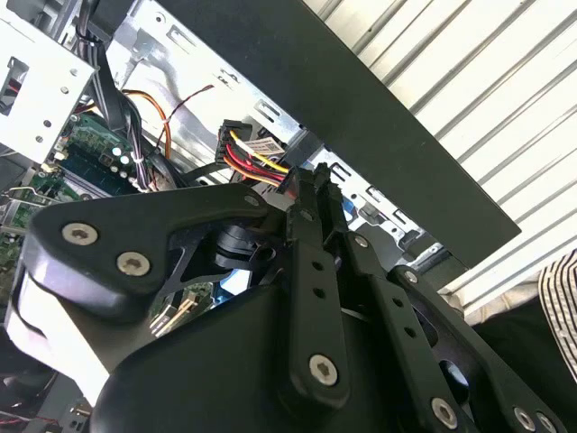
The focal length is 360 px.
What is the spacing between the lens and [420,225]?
0.192m

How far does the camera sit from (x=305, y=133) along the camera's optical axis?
16.7 centimetres

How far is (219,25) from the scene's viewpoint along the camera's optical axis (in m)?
0.136

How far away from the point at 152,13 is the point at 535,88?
1.126 feet

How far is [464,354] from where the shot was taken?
0.096 metres

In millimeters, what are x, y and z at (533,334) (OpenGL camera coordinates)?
(469, -227, -672)

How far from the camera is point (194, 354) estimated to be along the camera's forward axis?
6.2 cm

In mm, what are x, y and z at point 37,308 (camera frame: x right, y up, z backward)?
(-47, -18, -67)

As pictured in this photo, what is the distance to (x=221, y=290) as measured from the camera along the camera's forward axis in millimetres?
239

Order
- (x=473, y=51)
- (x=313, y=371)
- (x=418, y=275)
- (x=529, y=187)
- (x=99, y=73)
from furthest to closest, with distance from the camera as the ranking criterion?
(x=529, y=187)
(x=473, y=51)
(x=99, y=73)
(x=418, y=275)
(x=313, y=371)

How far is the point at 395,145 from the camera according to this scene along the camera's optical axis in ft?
0.541

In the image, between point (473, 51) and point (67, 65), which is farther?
point (473, 51)

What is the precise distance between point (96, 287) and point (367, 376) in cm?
5.6

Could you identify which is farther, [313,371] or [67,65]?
[67,65]

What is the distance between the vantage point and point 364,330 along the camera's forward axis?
0.088 meters

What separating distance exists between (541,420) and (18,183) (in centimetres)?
40.4

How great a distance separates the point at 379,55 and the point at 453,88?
0.257ft

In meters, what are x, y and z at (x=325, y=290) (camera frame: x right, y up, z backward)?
(0.009, -0.018, -0.083)

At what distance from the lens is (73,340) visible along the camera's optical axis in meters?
0.063

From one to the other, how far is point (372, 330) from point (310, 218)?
0.044 metres

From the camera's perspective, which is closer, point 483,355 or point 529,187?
point 483,355

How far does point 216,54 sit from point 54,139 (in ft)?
0.304

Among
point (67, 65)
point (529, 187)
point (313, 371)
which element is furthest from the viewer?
point (529, 187)
